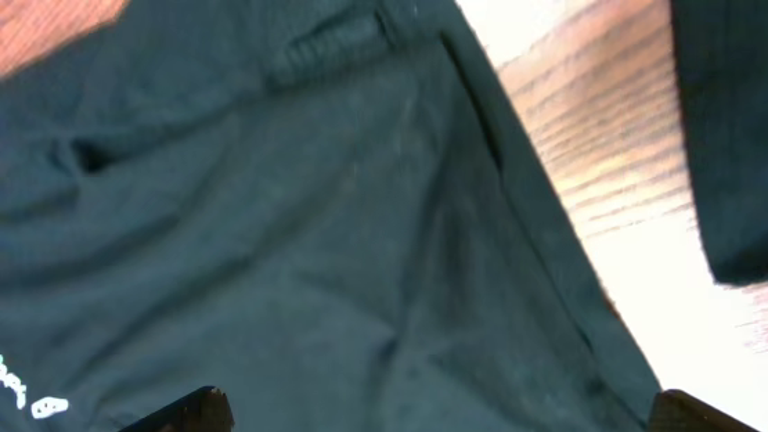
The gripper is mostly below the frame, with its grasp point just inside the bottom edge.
The fabric @ (287, 237): still ahead of the fingertips after they advance 4 in in the direction they face?
A) No
B) Yes
Answer: B) Yes
In the left-right direction, how far is the fabric @ (287, 237) from the fingers?
A) left: 3 in
B) right: 3 in
Answer: A) left: 3 in
